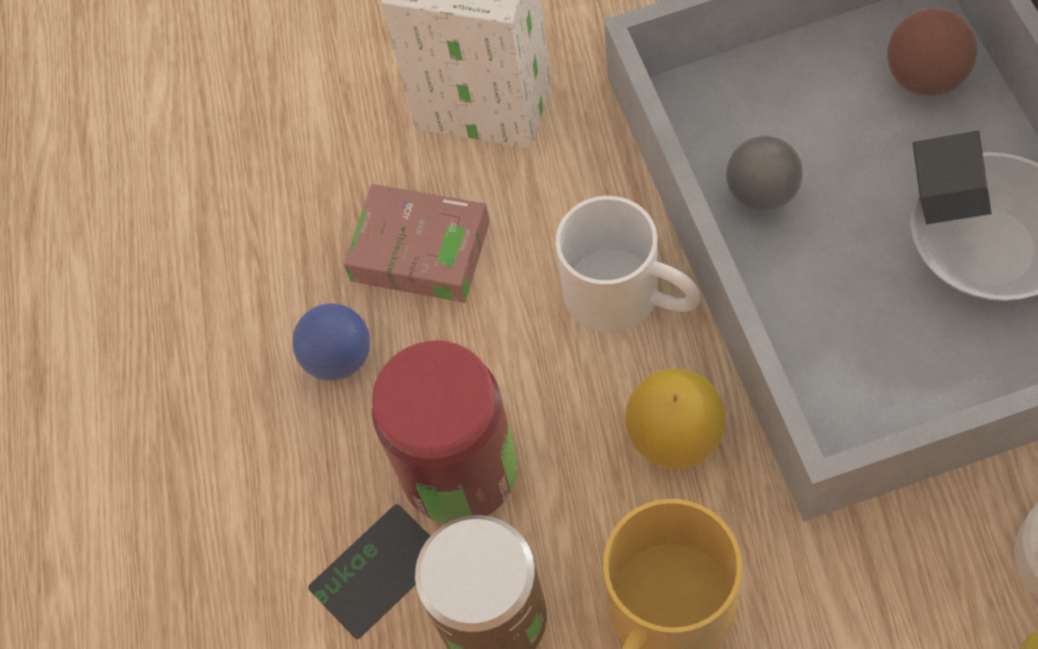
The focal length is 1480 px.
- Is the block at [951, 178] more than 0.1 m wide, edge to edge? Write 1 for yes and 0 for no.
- 0
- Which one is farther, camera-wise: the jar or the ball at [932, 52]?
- The ball
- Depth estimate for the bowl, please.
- 1.092 m
